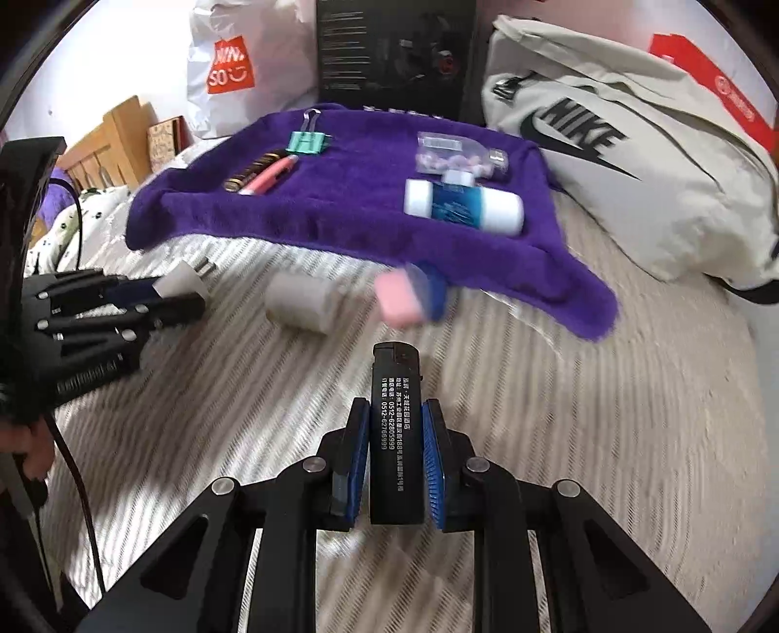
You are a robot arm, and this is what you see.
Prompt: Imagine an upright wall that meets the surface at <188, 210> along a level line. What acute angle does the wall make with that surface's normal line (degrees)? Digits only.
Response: 82

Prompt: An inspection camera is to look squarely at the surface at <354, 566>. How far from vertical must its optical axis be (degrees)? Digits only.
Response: 0

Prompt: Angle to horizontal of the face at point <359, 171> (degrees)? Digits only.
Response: 1

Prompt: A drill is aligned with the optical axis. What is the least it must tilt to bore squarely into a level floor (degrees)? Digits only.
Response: 36

